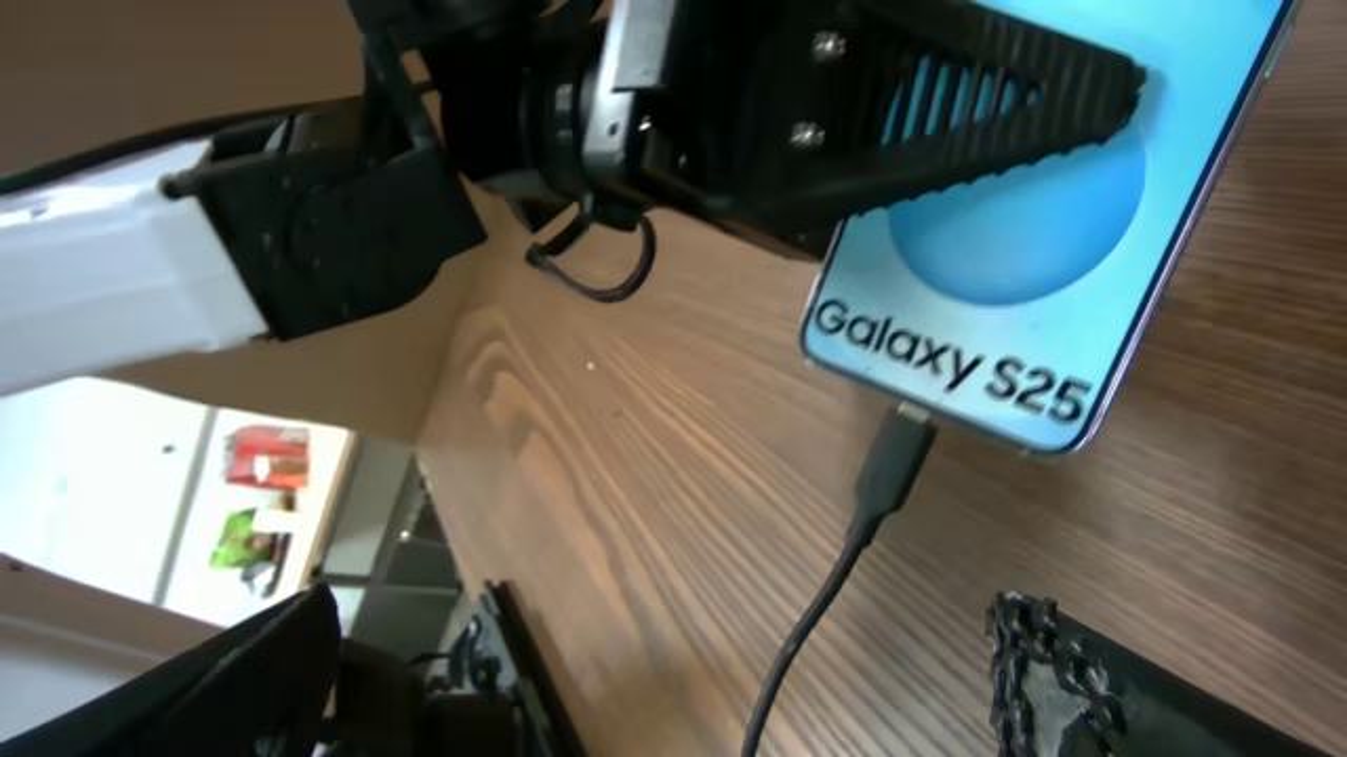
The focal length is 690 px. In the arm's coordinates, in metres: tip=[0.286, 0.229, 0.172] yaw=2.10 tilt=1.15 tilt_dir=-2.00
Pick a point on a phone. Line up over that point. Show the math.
Phone: pixel (990, 284)
Spot straight below the gripper: (1164, 655)
Offset right in the picture ≈ 0.021 m (as if seen from straight overhead; perspective puts the point's pixel left of the landing spot)
Offset up in the picture ≈ 0.072 m
Picture right, in the arm's axes = (cos(yaw), sin(yaw)) = (cos(2.10), sin(2.10)) = (-0.505, 0.863)
Picture up, in the arm's axes = (-sin(yaw), cos(yaw)) = (-0.863, -0.505)
Move = offset right · picture right + offset up · picture up = 0.021 · (-0.505, 0.863) + 0.072 · (-0.863, -0.505) = (-0.073, -0.018) m
Target = tip + move = (0.286, 0.229) + (-0.073, -0.018) = (0.213, 0.211) m
Length of the move = √((-0.073)² + (-0.018)²) = 0.075 m
Lined up to begin with (within 0.02 m)? 0.075 ≥ 0.02, so no
